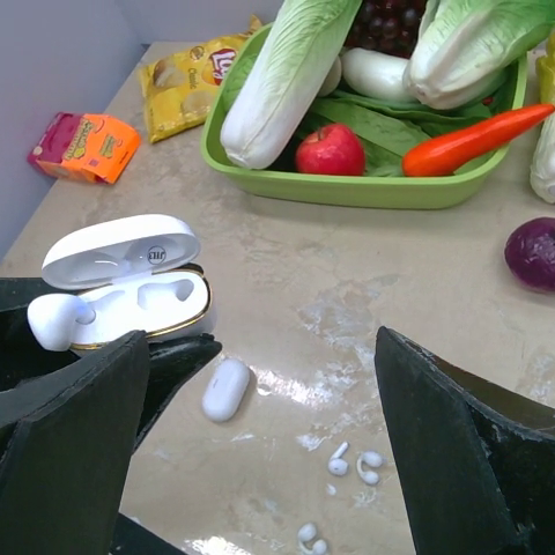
[request] my fingertips and the case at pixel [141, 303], less than 8 centimetres apart?
[reply] yep
[request] How close are the fingertips to the purple onion, distance-wise? Reply in plain English.
[reply] The gap between the jaw tips and the purple onion is about 36.6 centimetres.
